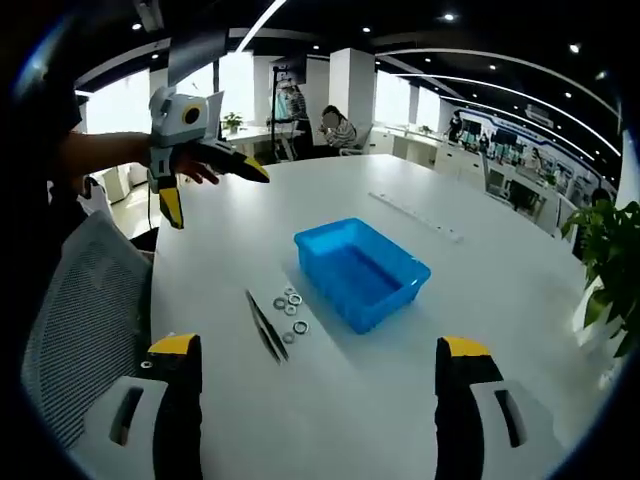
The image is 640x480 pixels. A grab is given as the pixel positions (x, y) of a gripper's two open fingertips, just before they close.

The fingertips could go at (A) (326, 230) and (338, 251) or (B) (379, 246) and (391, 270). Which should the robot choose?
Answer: A

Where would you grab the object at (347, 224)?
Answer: [[311, 296], [343, 279]]

